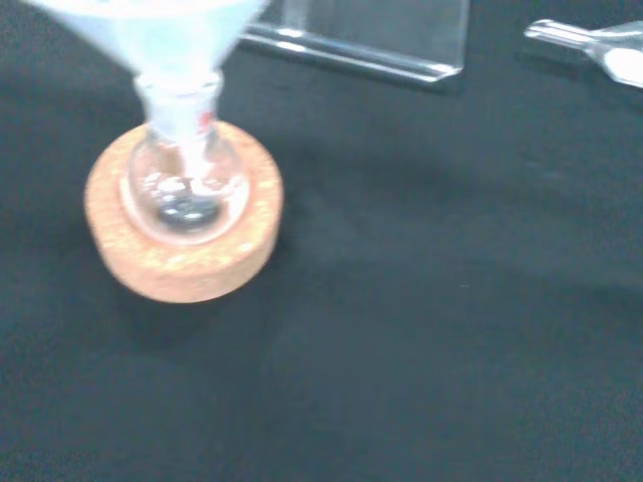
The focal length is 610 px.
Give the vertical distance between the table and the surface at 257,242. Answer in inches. Its height is 1.1 in.
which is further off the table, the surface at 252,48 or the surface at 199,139 It's the surface at 199,139.
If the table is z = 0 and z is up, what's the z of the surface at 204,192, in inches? It's 1.6 in up.
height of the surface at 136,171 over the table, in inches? Its height is 1.5 in.
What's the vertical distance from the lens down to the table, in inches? It's 9.9 in up.
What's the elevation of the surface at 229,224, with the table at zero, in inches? Its height is 1.1 in.
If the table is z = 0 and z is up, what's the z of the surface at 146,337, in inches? It's 0.0 in up.
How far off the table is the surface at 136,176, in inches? It's 1.4 in up.
